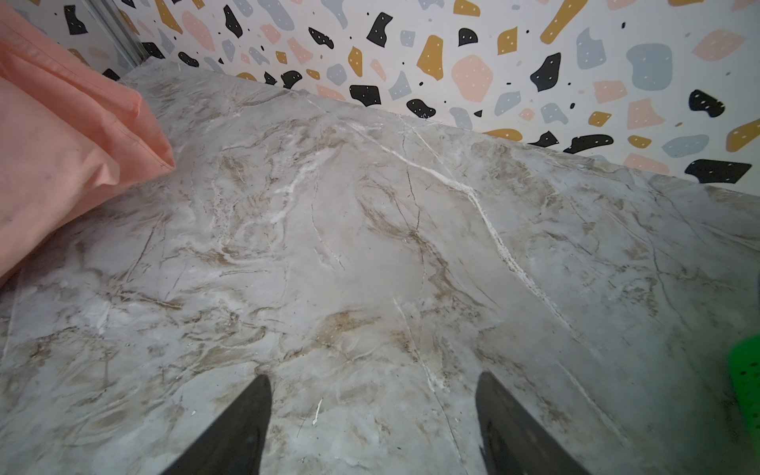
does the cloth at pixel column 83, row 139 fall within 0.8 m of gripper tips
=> Yes
